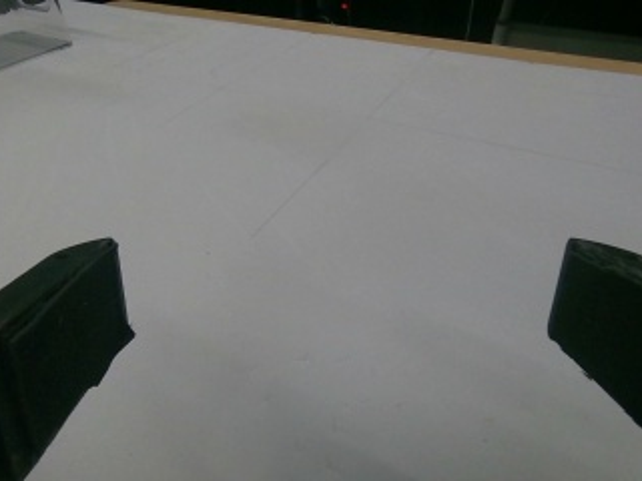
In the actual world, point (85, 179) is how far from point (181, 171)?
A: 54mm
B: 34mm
A
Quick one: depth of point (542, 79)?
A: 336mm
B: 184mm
A
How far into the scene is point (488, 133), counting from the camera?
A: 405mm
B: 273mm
B
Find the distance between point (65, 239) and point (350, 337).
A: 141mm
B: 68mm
A
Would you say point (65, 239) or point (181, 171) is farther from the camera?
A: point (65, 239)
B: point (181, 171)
B
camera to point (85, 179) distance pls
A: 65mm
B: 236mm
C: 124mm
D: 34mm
B
